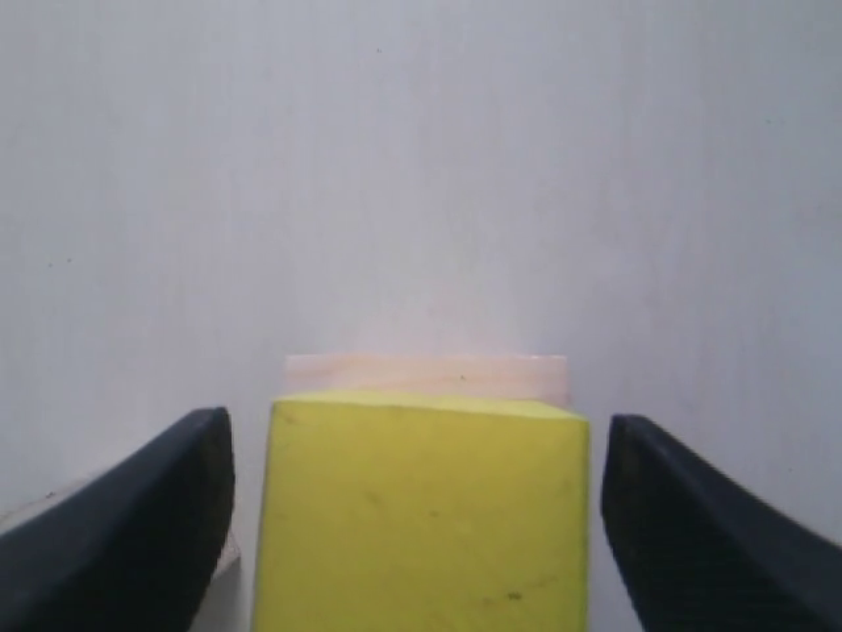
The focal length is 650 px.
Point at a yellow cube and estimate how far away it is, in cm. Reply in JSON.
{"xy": [422, 512], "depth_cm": 11.6}
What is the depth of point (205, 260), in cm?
26.6
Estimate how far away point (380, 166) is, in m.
0.269
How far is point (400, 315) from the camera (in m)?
0.261
